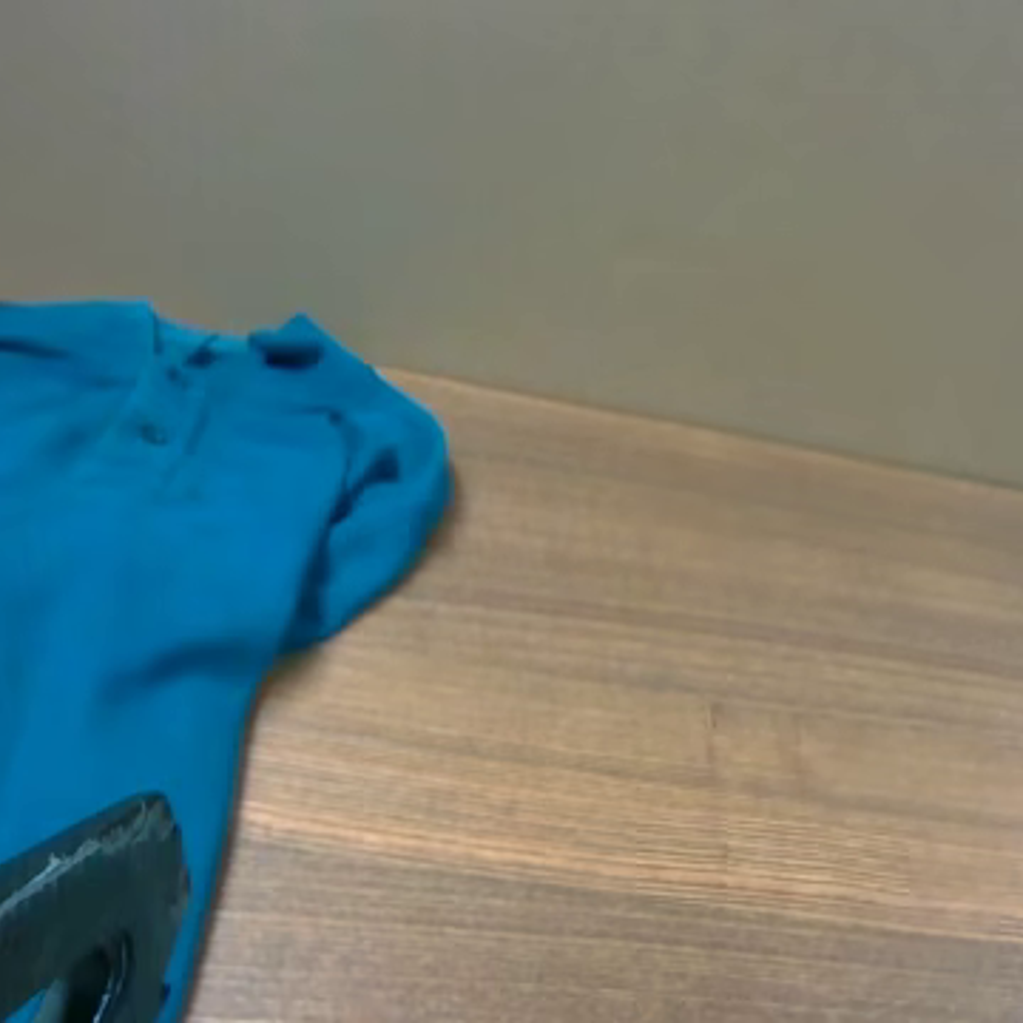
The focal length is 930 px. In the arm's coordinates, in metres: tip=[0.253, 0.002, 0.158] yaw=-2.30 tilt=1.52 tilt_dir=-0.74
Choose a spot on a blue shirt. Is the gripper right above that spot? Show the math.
Blue shirt: at (78, 501)
Where the gripper would land: below the picture
Error right in the picture: about -0.185 m
Error up in the picture: about 0.233 m
Picture right, in the arm's axes = (cos(yaw), sin(yaw)) = (cos(-2.30), sin(-2.30)) = (-0.666, -0.746)
Picture up, in the arm's axes = (-sin(yaw), cos(yaw)) = (0.746, -0.666)
Move = error right * picture right + error up * picture up = -0.185 * (-0.666, -0.746) + 0.233 * (0.746, -0.666) = (0.297, -0.017) m
New position = tip + move = (0.253, 0.002) + (0.297, -0.017) = (0.550, -0.015) m
Distance to move = sqrt(0.297^2 + (-0.017)^2) = 0.297 m
Lined up (within 0.02 m)? 0.297 >= 0.02, so no
